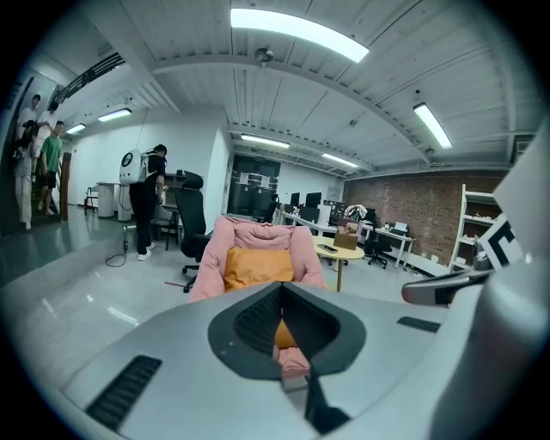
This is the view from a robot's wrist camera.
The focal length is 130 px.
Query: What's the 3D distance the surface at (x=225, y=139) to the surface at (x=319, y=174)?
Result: About 3.72 meters.
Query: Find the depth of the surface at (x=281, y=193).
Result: About 4.81 meters.
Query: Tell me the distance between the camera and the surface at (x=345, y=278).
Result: About 1.85 meters.
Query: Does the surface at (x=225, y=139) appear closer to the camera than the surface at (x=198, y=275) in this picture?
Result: No.
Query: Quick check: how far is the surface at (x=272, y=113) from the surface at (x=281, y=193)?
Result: About 2.87 meters.
